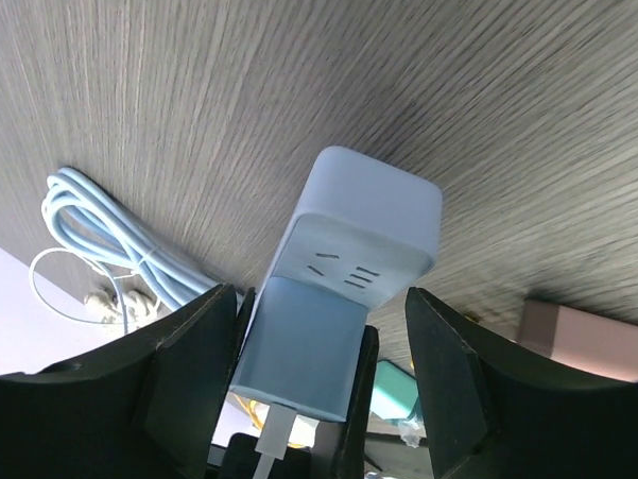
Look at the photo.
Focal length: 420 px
Query: dist the plug at column 304, row 345 to the spot at pixel column 226, row 245?
(A) 150 millimetres (B) 90 millimetres
Result: A
Query: When you look at this picture and think about how far things are from the camera, which would you say is nearer, the spot at pixel column 479, row 283 or the plug at column 304, row 345?
(A) the spot at pixel column 479, row 283 (B) the plug at column 304, row 345
Result: B
Query: What is the distance between the camera and the spot at pixel column 88, row 131?
(A) 73 millimetres (B) 255 millimetres (C) 111 millimetres (D) 168 millimetres
Result: B
Query: Can you tell me which is farther away, the spot at pixel column 226, row 245 or the spot at pixel column 600, row 289?
(A) the spot at pixel column 600, row 289 (B) the spot at pixel column 226, row 245
Result: B
